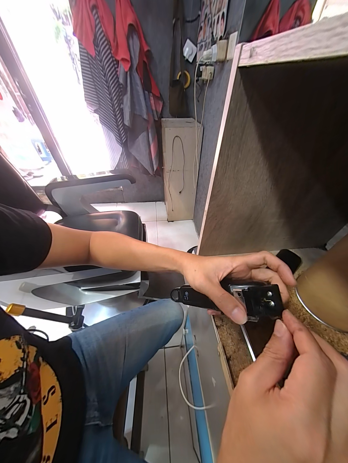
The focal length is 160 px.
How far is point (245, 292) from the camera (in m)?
0.220
